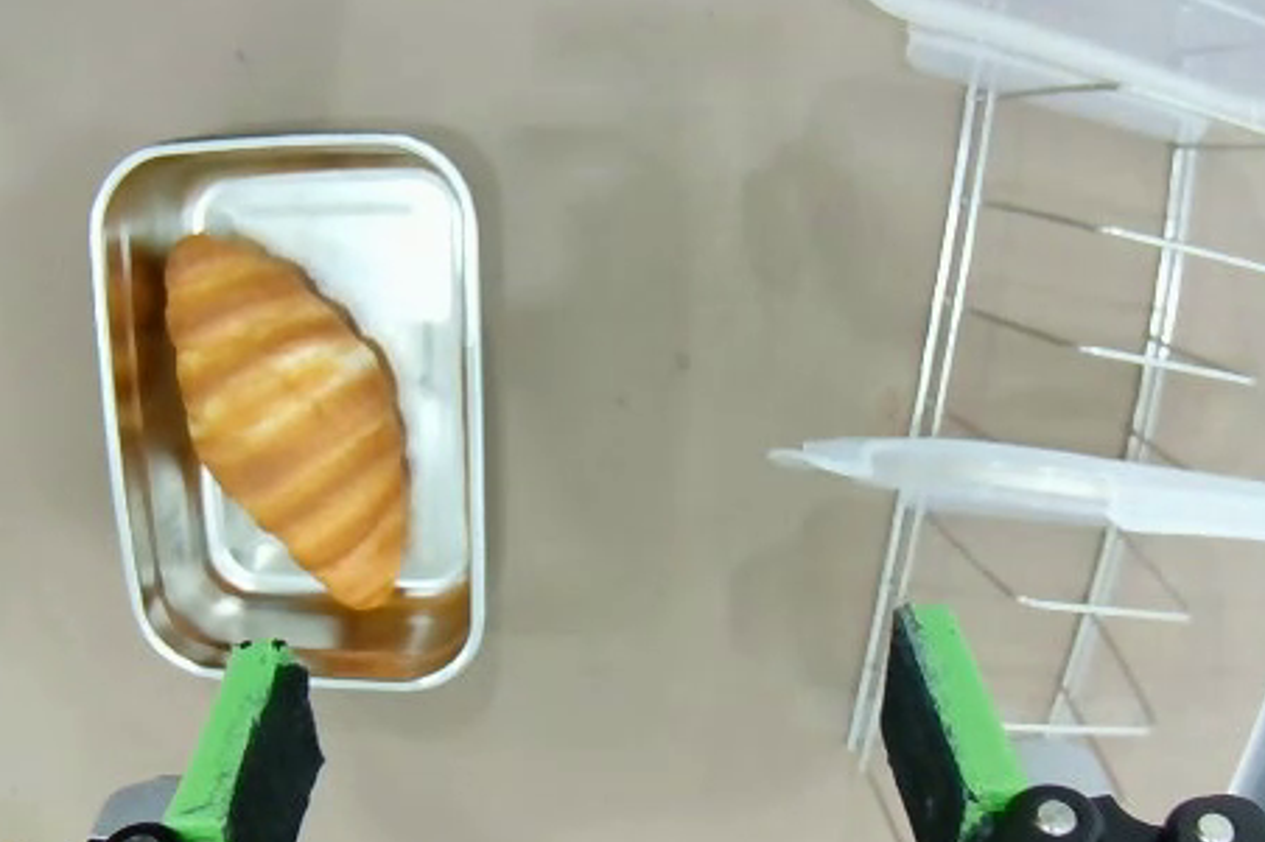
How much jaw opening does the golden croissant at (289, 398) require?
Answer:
2.7 in
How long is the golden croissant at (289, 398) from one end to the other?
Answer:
4.9 in
